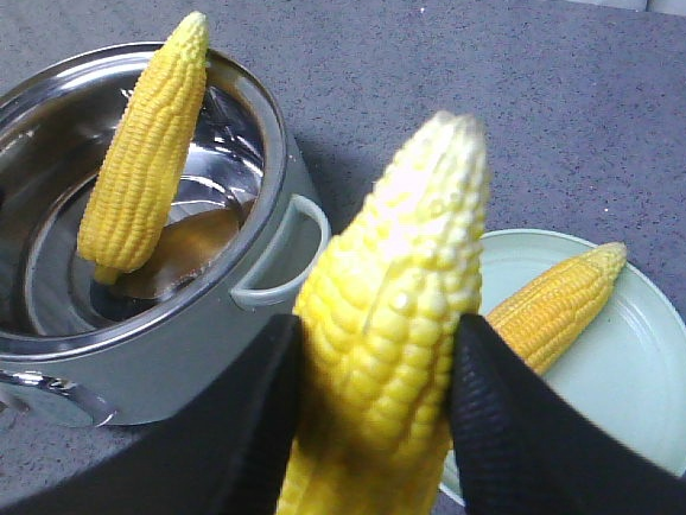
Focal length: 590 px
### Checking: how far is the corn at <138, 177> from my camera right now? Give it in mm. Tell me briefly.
Close to 390 mm.

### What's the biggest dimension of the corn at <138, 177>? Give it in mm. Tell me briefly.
It's about 196 mm long.

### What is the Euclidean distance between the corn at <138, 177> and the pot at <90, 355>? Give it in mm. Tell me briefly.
Around 130 mm.

